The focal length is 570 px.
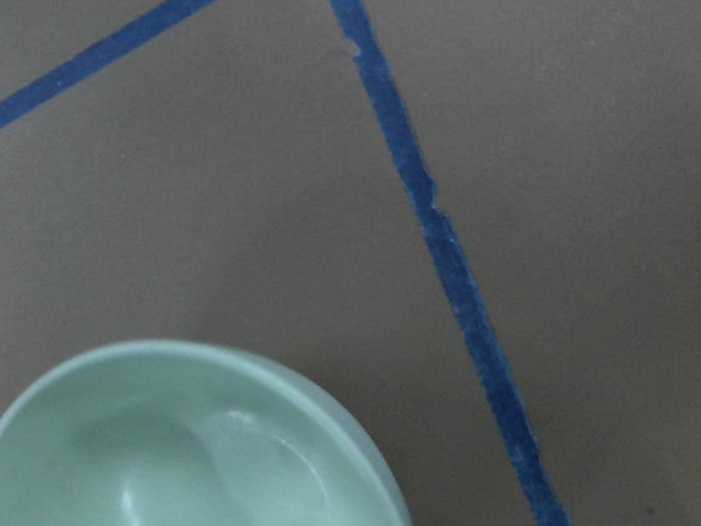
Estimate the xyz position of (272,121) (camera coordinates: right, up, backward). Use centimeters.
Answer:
(-2.7, 4.9, -19.5)

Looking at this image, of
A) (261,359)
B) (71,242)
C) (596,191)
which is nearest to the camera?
(596,191)

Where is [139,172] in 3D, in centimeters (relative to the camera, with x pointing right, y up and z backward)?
(-7.8, 3.4, -21.0)

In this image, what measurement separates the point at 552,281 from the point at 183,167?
0.132 metres

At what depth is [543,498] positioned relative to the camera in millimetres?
173

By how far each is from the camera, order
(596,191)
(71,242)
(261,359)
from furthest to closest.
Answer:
(71,242) → (261,359) → (596,191)

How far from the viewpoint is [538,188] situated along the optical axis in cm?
17.2

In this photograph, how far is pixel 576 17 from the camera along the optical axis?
0.551 ft

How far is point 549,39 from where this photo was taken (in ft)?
0.558

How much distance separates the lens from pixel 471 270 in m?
0.178

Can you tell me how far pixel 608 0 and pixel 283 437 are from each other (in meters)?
0.168

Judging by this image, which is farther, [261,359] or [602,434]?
[261,359]

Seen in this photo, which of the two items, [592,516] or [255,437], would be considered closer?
[592,516]

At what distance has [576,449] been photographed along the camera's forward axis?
17.0 centimetres

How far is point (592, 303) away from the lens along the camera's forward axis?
16.9 cm

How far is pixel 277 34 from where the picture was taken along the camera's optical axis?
7.62 inches

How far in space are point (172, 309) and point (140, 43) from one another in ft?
0.324

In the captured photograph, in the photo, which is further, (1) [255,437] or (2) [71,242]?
(2) [71,242]

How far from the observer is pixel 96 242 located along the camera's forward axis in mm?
216

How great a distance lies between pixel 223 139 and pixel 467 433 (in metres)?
0.129

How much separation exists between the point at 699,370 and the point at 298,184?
0.441 ft

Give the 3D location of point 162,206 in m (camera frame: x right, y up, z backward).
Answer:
(-0.069, 0.021, -0.207)

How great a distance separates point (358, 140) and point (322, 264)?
43 mm
